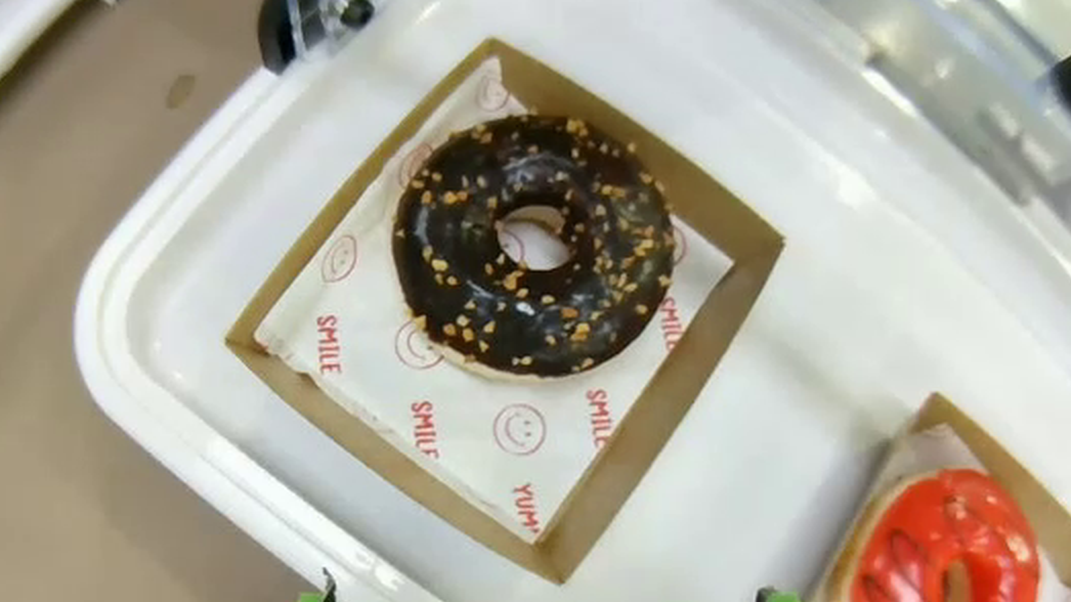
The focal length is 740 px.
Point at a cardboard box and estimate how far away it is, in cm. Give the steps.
Location: (742, 234)
Edges: (385, 475), (636, 124)
Span in the image = √((636 − 385)² + (475 − 124)²) = 432 px
Physical span ≈ 14.8 cm
Distance = focal length × physical span / span in the image = 740 × 14.8 / 432 = 25.4 cm
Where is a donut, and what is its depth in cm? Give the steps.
Location: (510, 316)
Edges: (394, 245), (674, 245)
Span in the image = 674 − 394 = 280 px
Physical span ≈ 9.0 cm
Distance = focal length × physical span / span in the image = 740 × 9.0 / 280 = 23.8 cm
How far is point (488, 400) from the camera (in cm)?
25.3
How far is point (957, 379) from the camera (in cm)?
28.4
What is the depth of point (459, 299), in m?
0.223
